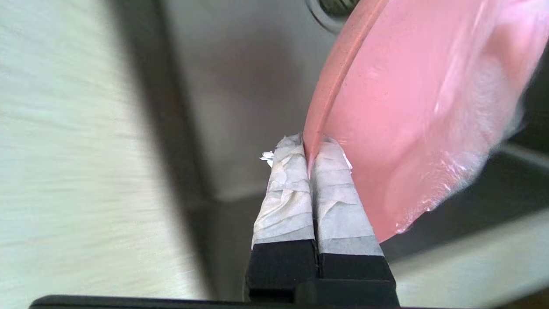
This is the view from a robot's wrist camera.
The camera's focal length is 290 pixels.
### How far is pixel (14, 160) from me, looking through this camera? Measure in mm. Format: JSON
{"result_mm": 166}

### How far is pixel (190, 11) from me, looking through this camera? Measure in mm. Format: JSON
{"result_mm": 372}

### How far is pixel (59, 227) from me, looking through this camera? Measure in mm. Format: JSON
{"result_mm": 182}

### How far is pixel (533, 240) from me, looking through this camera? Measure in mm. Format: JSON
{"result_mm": 333}

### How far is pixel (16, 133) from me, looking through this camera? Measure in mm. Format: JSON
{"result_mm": 164}

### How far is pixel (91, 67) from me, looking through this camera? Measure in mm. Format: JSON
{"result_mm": 170}

